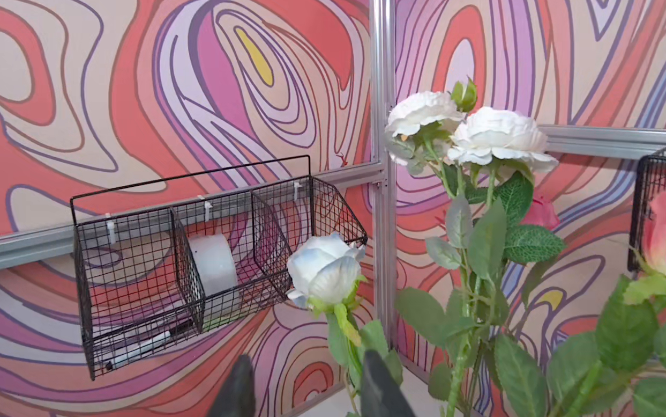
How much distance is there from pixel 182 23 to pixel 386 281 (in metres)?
0.614

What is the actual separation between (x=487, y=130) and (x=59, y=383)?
61.2cm

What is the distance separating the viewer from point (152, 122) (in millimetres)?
486

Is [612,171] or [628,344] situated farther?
[612,171]

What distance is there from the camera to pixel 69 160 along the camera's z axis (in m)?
0.438

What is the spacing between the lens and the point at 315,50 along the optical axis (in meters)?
0.617

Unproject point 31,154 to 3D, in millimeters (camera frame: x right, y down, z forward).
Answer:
(-377, -62, 412)

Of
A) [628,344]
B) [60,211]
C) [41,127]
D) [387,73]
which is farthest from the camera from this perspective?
[387,73]

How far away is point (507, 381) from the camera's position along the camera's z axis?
279 mm

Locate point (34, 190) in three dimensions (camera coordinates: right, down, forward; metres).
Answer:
(-0.379, -0.021, 0.423)

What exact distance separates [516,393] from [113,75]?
0.534 m

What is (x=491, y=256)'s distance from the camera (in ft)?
0.871

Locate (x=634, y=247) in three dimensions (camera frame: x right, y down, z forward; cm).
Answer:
(21.7, 2.4, 28.8)

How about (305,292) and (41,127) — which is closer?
(305,292)

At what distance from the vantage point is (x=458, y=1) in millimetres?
572

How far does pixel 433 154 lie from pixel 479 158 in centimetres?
4.2

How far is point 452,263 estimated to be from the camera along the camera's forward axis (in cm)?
29.1

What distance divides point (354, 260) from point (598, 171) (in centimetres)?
37.2

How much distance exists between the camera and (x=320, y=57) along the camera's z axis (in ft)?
2.055

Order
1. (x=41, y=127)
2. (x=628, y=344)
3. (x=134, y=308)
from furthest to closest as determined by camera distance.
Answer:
(x=134, y=308) > (x=41, y=127) > (x=628, y=344)

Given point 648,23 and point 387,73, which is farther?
point 387,73

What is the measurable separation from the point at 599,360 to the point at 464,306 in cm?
8.1

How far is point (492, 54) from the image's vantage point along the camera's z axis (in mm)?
553
